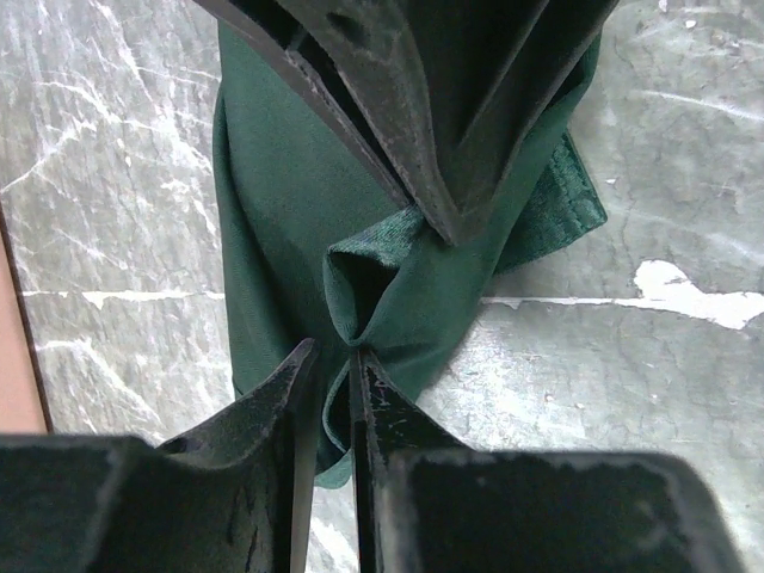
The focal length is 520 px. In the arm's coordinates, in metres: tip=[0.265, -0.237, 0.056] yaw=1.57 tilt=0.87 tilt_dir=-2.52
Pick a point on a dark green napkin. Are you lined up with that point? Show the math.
Dark green napkin: at (293, 238)
Spot straight below the gripper: (410, 316)
Offset right in the picture ≈ -0.043 m
Offset up in the picture ≈ 0.026 m
Picture right, in the arm's axes = (cos(yaw), sin(yaw)) = (cos(1.57), sin(1.57)) = (0.001, 1.000)
Picture up, in the arm's axes = (-sin(yaw), cos(yaw)) = (-1.000, 0.001)
Move = offset right * picture right + offset up * picture up = -0.043 * (0.001, 1.000) + 0.026 * (-1.000, 0.001) = (-0.026, -0.043) m
Goal = tip + move = (0.265, -0.237) + (-0.026, -0.043) = (0.239, -0.280) m
Length of the move = sqrt((-0.026)^2 + (-0.043)^2) = 0.050 m
Lined up (within 0.02 m)? 0.050 >= 0.02, so no
